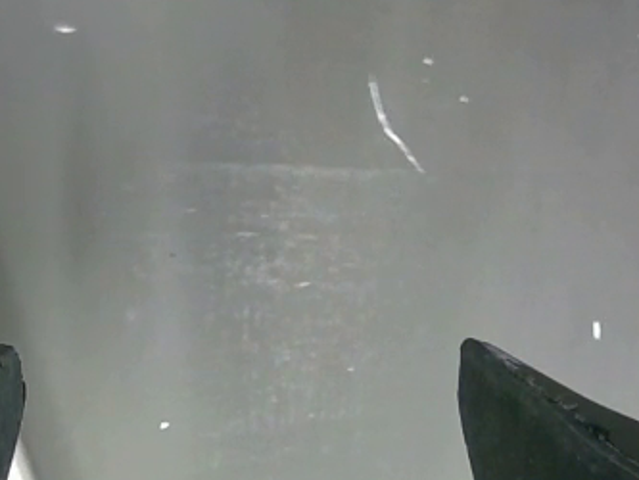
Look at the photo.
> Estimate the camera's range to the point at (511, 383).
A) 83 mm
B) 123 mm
B
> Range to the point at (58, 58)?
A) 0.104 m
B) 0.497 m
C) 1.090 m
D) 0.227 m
D
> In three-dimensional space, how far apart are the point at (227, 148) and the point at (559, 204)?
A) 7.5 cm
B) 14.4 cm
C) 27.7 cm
B
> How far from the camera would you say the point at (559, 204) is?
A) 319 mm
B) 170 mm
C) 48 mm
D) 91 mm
A
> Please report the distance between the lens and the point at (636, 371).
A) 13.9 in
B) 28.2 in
A
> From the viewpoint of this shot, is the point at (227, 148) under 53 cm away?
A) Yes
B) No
A
